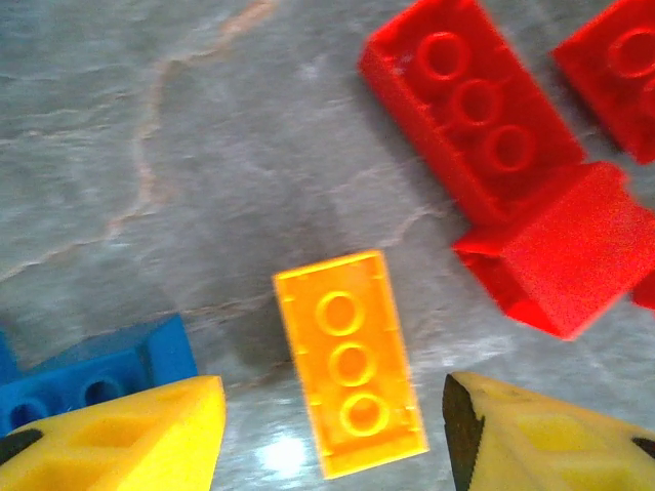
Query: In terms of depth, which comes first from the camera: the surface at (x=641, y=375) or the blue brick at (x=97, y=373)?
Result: The blue brick at (x=97, y=373)
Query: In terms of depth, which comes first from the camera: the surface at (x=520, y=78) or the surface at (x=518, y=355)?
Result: The surface at (x=520, y=78)
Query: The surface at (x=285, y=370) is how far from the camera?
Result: 131mm
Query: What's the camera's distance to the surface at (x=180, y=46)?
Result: 125mm
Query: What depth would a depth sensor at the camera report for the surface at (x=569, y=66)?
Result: 126mm
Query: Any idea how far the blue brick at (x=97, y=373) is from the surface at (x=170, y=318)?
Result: 31mm
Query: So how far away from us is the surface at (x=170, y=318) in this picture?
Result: 122mm
